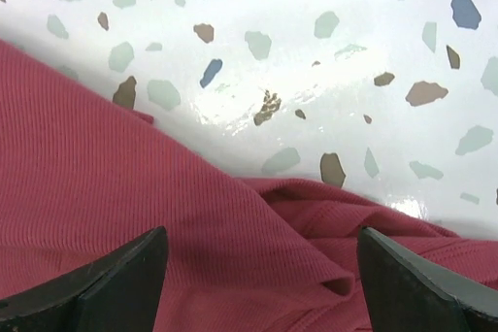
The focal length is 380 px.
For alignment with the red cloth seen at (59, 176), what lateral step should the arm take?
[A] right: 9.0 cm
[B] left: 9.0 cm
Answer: [B] left: 9.0 cm
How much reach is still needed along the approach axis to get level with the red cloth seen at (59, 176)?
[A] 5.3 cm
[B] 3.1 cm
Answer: [B] 3.1 cm
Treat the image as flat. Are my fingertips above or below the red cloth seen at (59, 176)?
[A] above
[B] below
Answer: [B] below
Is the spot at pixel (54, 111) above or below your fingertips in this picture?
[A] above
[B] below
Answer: [A] above
